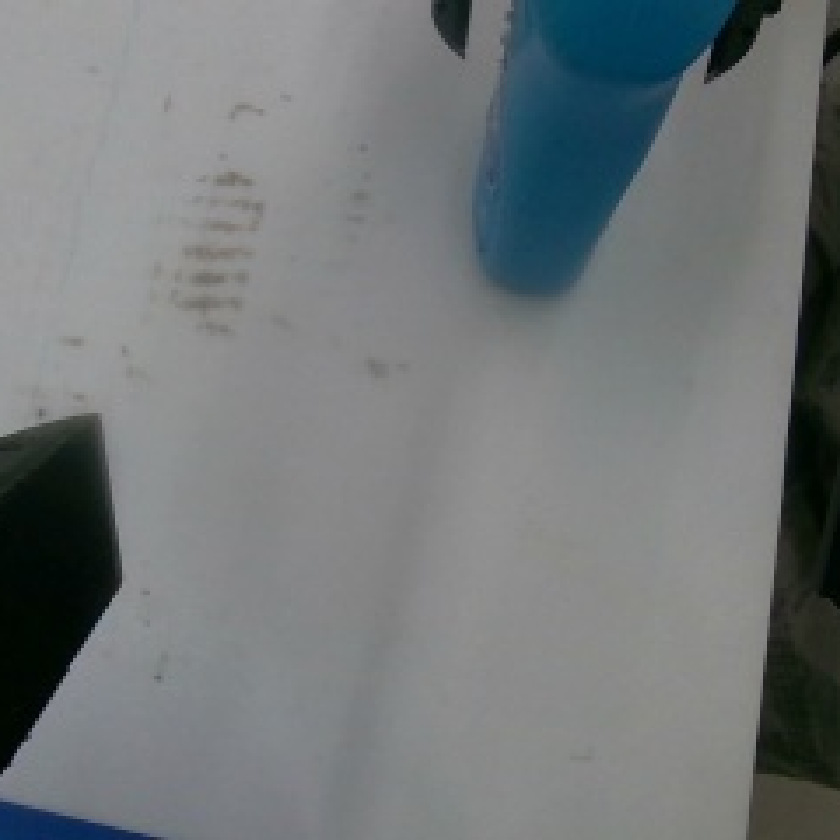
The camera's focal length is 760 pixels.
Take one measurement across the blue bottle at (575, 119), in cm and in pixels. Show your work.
Physical size ~ 4.5 cm
Endpoints: (504, 78), (643, 158)
Size in pixels = sqrt((643 - 504)**2 + (158 - 78)**2) = 160 px
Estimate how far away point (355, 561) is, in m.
0.291
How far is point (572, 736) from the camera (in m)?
0.276
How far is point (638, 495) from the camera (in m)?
0.292
